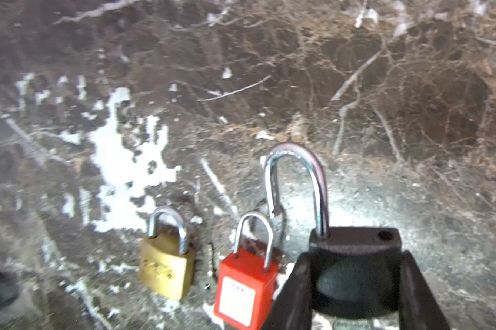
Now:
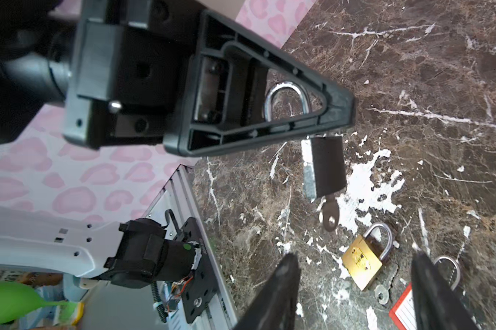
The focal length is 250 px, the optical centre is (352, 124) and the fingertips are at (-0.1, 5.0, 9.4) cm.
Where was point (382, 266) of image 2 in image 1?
[191, 257]
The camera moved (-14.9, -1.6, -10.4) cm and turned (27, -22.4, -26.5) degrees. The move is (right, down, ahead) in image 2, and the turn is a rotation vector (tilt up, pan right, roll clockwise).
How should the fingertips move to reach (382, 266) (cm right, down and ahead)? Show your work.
Same point in image 1: (191, 257)
Lens distortion: small
With the camera's turn undone = (191, 257) rotated by (-27, 22.4, 26.5) degrees = (205, 317)
Parallax in x = 205 − 382 = -177 px
Pixels from centre = 205 − 352 = -147 px
Depth = (focal length × move right − pixels from centre × move ahead) ÷ parallax = (250 × (-14.9) − (-147) × (-10.4)) ÷ (-177) = (-3725 − 1528.8) ÷ (-177) = -5253.8 ÷ (-177) = 29.7 cm
Right of the camera ≈ 3.6 cm
Down from the camera ≈ 15.8 cm
Offset = (right, down, depth) − fingertips = (3.6, 15.8, 29.7) − (-0.1, 5.0, 9.4) = (3.7, 10.8, 20.3) cm
Between the fingers? no
